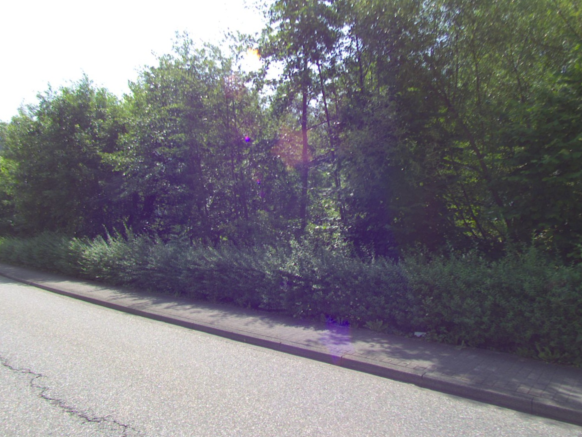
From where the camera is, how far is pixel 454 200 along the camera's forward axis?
9936 mm

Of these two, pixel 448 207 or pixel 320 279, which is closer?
pixel 320 279

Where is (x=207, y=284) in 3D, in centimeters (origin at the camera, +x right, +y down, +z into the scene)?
(-186, 143, 904)

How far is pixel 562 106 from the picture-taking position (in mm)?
6667

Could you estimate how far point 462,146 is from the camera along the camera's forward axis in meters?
10.3

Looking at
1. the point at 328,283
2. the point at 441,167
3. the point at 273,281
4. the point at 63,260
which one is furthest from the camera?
the point at 63,260

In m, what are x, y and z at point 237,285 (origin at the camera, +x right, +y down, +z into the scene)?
(-1.11, 1.35, 8.44)

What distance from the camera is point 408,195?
28.2 ft

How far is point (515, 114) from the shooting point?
6.93 m

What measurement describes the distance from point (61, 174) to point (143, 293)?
429 inches

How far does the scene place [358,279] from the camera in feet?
22.1

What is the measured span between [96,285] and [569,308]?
41.0 ft

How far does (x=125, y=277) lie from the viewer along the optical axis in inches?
452

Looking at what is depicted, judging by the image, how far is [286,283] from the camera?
734cm

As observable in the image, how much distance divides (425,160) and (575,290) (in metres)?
4.16

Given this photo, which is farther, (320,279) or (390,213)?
(390,213)

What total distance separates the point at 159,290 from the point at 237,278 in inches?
140

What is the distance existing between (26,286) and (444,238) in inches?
508

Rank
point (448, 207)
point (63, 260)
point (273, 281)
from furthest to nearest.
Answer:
point (63, 260)
point (448, 207)
point (273, 281)

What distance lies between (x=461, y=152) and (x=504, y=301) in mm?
4712

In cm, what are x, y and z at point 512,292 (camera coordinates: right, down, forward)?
(280, 91, 536)

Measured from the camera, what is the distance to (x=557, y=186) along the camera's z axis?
6.54 metres

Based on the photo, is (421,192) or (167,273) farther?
(167,273)
